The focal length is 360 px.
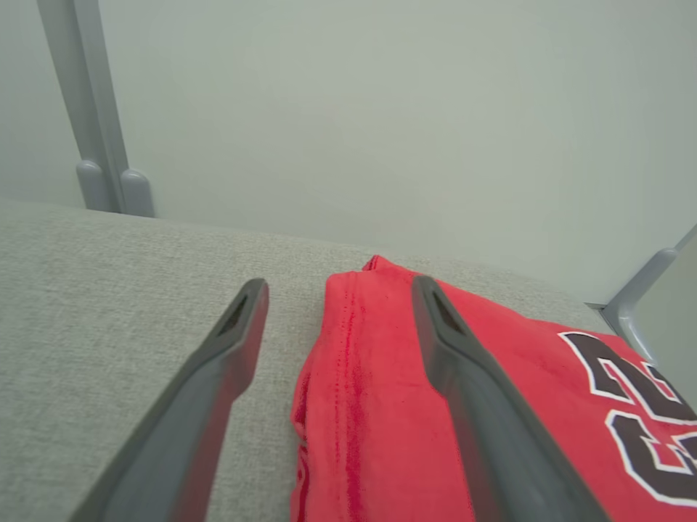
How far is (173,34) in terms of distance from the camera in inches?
15.71

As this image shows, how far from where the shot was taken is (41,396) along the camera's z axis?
0.14 metres

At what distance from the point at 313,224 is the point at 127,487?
0.55 metres

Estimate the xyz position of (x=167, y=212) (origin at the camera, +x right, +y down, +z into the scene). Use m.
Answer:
(-0.288, -0.078, 0.553)

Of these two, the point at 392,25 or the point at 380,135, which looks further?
the point at 380,135

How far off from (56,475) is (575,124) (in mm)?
649

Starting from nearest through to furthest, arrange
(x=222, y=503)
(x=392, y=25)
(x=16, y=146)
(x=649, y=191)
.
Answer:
(x=222, y=503), (x=392, y=25), (x=16, y=146), (x=649, y=191)

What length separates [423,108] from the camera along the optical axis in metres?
0.48

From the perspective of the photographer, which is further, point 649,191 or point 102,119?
point 649,191

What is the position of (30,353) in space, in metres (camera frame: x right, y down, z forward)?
(-0.149, 0.044, 0.155)

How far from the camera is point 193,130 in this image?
475 millimetres

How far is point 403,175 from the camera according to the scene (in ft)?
1.80

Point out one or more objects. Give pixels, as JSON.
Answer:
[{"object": "folded garment", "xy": [369, 407]}]

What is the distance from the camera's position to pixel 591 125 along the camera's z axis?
525 millimetres

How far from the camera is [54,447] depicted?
130 mm

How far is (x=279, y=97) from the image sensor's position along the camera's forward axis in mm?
458

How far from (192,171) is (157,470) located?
0.53m

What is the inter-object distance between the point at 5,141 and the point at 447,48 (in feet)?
2.03
